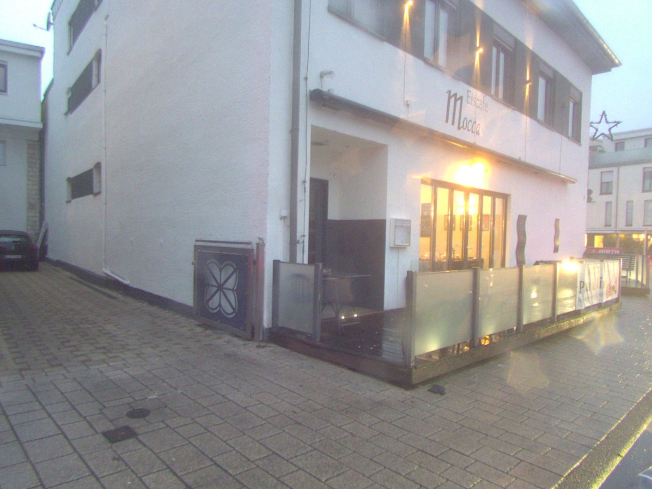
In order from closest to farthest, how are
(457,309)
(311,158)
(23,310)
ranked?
(457,309), (311,158), (23,310)

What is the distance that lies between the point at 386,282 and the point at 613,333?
380 cm

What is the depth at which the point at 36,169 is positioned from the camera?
2135cm

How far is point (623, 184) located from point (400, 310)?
50.2 meters

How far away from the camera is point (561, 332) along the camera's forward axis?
7.77 metres

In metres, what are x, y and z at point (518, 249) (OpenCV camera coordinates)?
(4.92, 0.14, 12.31)

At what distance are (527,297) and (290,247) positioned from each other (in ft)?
11.0

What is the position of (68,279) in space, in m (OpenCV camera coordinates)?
(-8.08, 1.07, 13.73)

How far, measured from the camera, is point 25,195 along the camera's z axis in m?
21.1

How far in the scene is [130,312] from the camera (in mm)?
8141

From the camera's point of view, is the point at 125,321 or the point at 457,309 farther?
the point at 125,321

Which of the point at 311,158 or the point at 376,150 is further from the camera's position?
the point at 376,150

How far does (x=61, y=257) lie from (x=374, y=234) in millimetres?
15147

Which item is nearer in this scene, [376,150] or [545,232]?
[376,150]

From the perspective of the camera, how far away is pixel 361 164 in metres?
8.40

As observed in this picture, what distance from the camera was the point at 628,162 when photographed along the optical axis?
48817 millimetres

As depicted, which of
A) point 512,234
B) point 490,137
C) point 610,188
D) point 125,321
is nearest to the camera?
point 125,321

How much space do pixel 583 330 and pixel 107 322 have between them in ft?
26.0

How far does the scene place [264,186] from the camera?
238 inches

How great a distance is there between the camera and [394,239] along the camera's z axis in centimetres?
809

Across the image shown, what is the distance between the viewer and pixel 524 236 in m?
12.6

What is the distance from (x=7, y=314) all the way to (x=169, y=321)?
2.89m

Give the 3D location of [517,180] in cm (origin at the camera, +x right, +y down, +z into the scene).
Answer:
(477, -155, 1203)
